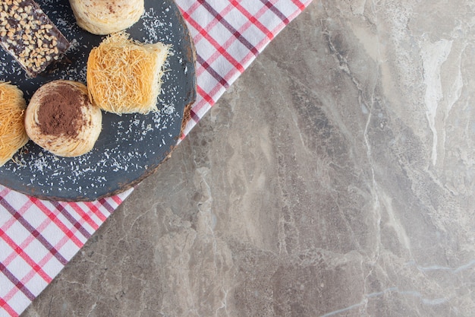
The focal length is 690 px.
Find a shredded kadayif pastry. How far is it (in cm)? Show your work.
Location: (126, 74)
Opposite edges: (93, 103), (162, 43)
Apparent size = √((162 - 93)² + (103 - 43)²) = 91 px
Physical size ≈ 6.6 cm
Distance = focal length · physical size / apparent size = 690 · 6.6 / 91 = 50.0 cm
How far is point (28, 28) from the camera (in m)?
0.50
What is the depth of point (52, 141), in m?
0.50
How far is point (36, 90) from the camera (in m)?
0.52
